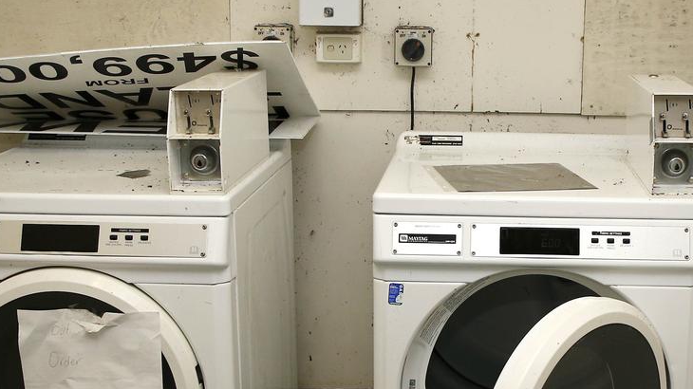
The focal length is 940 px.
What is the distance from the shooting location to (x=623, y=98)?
111 inches

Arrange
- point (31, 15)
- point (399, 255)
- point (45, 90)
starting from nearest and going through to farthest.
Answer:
point (399, 255) < point (45, 90) < point (31, 15)

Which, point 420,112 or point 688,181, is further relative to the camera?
point 420,112

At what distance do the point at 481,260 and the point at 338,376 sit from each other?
3.84 feet

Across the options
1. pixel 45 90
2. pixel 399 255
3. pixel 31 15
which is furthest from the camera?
pixel 31 15

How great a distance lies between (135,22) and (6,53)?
412 mm

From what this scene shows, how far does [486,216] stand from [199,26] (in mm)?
1271

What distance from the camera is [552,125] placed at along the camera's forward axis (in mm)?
2844

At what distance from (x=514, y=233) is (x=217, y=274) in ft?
2.16

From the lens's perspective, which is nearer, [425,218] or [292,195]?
[425,218]

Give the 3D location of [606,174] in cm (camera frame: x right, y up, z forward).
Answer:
(65, 5, 232)

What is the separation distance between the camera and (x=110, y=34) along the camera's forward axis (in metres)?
2.94

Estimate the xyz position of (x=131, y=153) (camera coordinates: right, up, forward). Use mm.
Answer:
(-573, 110, 2581)

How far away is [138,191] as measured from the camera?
2161 mm

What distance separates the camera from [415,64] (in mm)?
2828

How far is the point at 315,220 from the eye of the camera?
2.98m

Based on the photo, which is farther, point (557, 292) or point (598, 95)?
point (598, 95)

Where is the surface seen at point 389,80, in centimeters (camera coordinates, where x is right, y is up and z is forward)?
(13, 35, 287)

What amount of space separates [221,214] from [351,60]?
92 cm

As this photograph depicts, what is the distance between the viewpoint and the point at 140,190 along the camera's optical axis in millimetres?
2170

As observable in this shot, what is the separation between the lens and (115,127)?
263cm

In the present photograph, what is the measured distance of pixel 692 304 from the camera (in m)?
2.03

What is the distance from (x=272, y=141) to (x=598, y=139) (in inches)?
36.0
